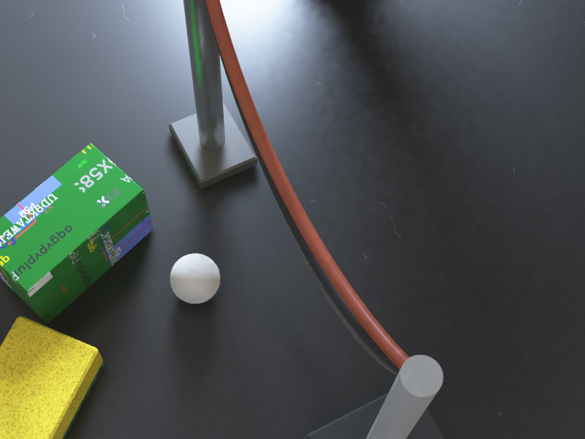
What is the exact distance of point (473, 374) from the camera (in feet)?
2.54

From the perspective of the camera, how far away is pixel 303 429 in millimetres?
748

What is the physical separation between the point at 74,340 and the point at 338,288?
241mm

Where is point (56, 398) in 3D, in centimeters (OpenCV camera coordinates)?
(-18.5, 14.0, 71.6)

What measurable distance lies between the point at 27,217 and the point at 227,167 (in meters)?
0.19

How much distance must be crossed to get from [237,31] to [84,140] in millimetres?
191

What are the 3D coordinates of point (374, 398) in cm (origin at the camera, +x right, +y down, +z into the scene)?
(6.8, 14.9, 76.1)

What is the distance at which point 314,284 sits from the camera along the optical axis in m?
0.80

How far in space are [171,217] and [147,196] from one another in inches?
1.24

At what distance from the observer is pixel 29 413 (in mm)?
710

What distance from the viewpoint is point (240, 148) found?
84.3 cm

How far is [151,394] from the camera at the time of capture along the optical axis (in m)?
0.76

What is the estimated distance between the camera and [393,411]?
593 millimetres

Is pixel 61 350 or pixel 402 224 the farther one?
pixel 402 224

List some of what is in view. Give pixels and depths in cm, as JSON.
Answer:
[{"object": "box", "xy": [71, 232], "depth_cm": 73.3}]

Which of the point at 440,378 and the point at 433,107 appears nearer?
the point at 440,378

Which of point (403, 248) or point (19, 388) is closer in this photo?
point (19, 388)

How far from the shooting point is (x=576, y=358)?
30.78 inches
